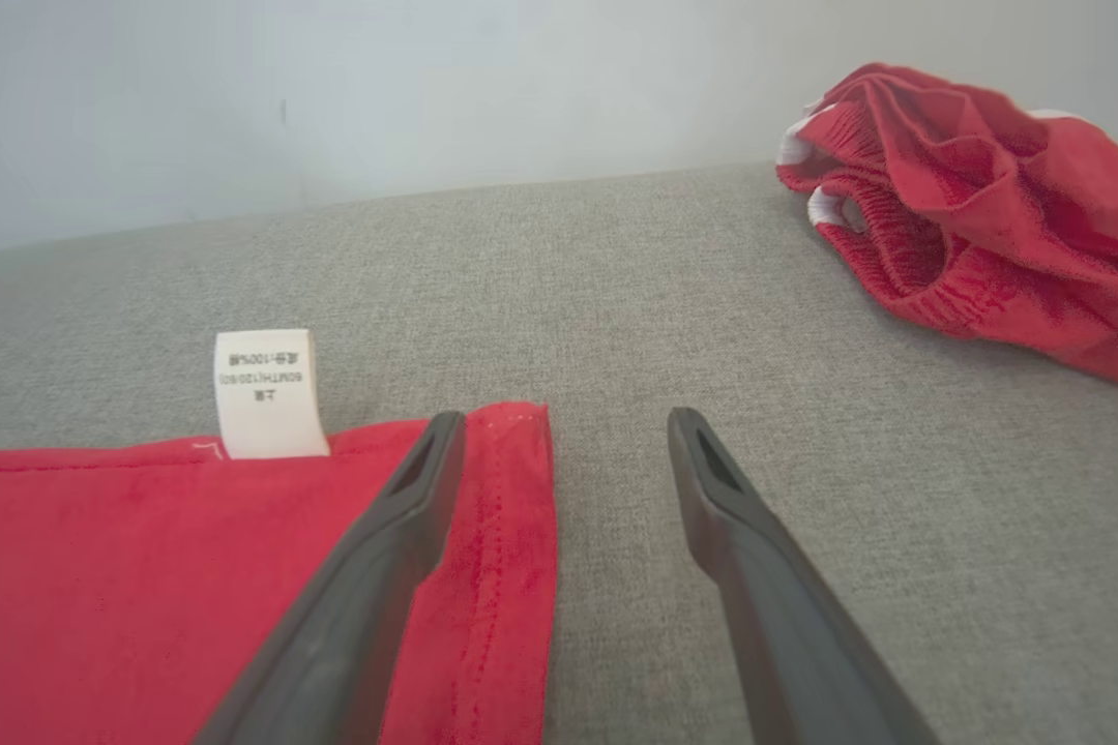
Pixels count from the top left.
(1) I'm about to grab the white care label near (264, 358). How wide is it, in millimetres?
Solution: 25
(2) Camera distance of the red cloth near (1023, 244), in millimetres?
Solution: 131
